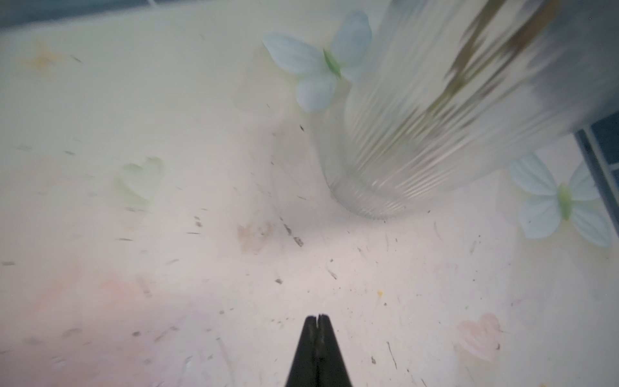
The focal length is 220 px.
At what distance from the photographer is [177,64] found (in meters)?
0.21

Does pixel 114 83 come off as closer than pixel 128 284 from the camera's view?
No

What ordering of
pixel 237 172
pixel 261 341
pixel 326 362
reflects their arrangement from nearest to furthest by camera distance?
pixel 326 362 < pixel 261 341 < pixel 237 172

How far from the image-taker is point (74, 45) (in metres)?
0.21

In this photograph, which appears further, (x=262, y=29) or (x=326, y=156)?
(x=262, y=29)

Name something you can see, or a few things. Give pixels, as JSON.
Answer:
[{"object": "clear ribbed glass vase", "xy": [386, 150]}]

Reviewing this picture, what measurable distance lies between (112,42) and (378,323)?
0.34m

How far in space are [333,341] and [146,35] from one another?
29.4cm

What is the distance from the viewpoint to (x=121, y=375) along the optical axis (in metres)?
0.16

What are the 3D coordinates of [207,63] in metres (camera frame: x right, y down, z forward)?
(-0.102, -0.124, 0.212)

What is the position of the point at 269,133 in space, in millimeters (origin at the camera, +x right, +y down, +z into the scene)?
(-38, -57, 201)

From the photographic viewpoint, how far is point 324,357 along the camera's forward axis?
7.0 centimetres

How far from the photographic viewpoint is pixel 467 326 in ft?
0.60

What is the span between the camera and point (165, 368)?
0.16 meters

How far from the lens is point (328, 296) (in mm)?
178

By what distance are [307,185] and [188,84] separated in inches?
5.71

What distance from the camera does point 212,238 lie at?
0.592 ft

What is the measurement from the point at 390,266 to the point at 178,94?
241mm
